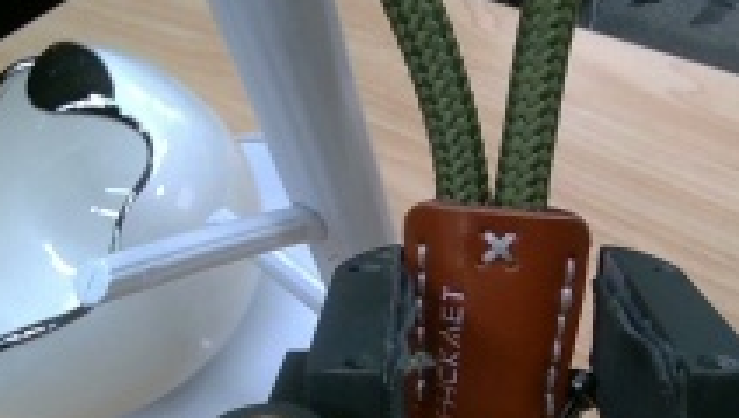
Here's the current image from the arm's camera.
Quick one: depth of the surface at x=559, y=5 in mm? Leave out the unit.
91

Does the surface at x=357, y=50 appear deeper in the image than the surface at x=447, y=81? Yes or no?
Yes.

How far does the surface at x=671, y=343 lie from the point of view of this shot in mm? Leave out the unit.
75

